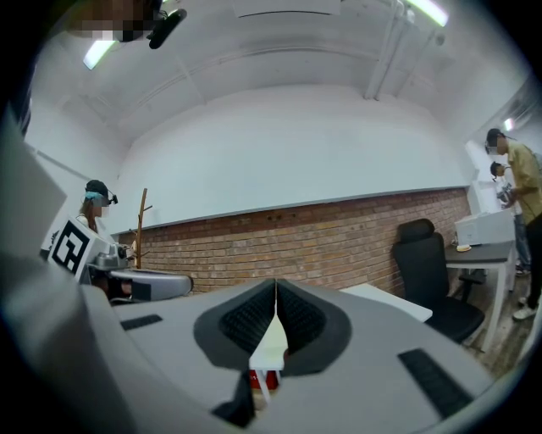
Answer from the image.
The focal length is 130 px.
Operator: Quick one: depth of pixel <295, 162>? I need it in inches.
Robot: 37.4 in
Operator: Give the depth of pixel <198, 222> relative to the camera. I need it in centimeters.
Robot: 108.0 cm
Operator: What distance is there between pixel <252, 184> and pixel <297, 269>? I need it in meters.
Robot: 0.722 m
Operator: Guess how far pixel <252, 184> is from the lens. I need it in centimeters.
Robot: 93.1 cm
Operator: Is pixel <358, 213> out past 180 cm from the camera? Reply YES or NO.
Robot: NO
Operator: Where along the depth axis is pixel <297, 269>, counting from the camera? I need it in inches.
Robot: 35.8 in
